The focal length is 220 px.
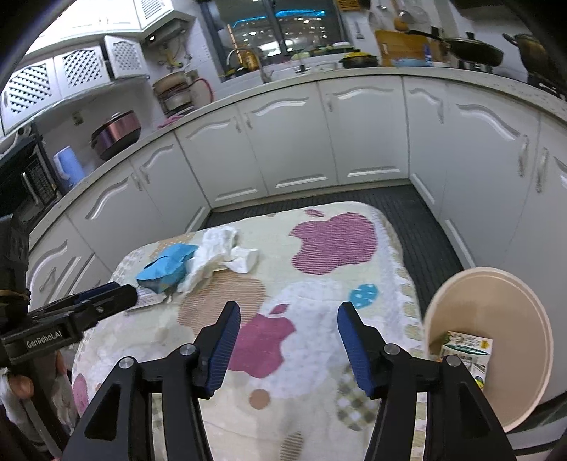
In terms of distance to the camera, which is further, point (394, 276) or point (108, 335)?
point (108, 335)

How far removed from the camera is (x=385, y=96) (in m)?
0.844

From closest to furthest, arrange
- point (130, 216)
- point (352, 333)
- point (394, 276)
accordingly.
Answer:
point (352, 333) < point (394, 276) < point (130, 216)

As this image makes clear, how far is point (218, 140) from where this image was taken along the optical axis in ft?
3.772

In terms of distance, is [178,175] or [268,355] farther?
[178,175]

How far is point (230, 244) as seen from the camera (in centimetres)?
32.6

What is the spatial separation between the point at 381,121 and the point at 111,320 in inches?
53.65

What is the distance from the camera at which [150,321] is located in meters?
0.277

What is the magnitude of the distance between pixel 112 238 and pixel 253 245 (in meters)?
0.782

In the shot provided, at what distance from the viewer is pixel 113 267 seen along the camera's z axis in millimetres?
711

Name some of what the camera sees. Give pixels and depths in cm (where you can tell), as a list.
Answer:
- round beige bin (525,305)
- small table (354,220): 31.3 cm
- blue pack (167,266): 26.4 cm

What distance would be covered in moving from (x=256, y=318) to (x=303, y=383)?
3.69 inches

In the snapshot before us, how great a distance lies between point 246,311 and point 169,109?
1.810 meters

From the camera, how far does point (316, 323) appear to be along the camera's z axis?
8.48 inches

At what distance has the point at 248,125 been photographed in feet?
3.515

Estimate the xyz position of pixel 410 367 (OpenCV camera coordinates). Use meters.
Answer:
(0.045, 0.041, 0.061)

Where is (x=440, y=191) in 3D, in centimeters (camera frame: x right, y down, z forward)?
(69.4, -27.1, 77.3)

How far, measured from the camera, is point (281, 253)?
309 millimetres
